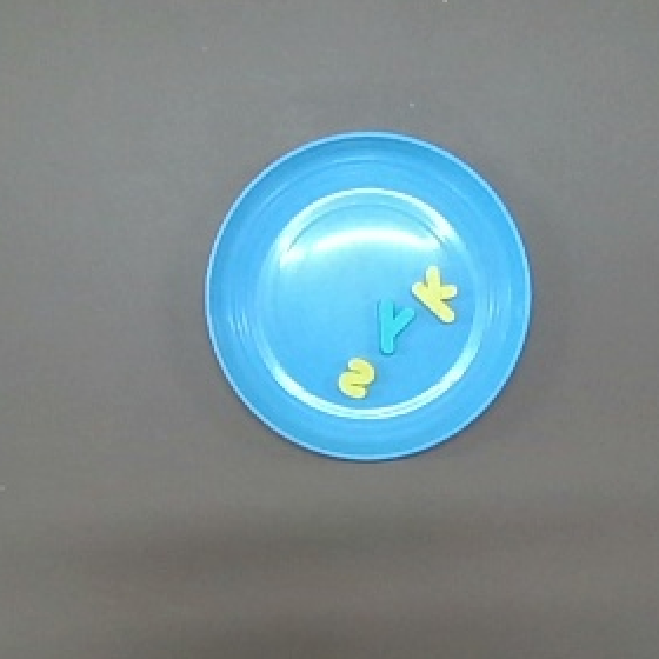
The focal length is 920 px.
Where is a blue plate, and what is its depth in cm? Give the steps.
Position in the image: (368, 269)
Endpoints: (253, 181), (483, 411)
Size in the image = √((483 - 253)² + (411 - 181)²) = 325 px
Actual size ≈ 19.8 cm
Depth = focal length × actual size / size in the image = 920 × 19.8 / 325 = 56.0 cm
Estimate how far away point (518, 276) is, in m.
0.552
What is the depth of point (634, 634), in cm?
60.1
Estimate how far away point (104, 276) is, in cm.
57.5
